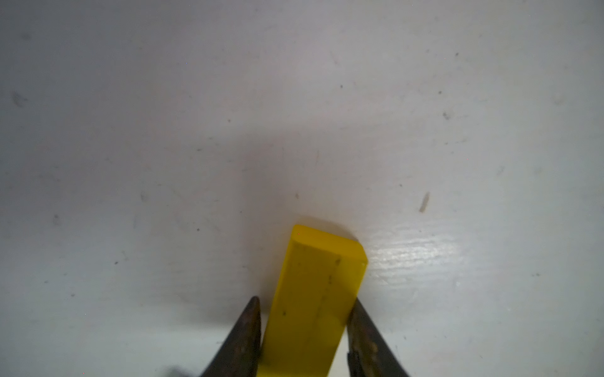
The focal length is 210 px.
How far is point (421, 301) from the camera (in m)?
0.090
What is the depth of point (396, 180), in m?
0.080
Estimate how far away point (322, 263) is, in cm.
7.7
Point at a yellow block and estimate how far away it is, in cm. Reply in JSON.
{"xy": [326, 259], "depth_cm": 7.6}
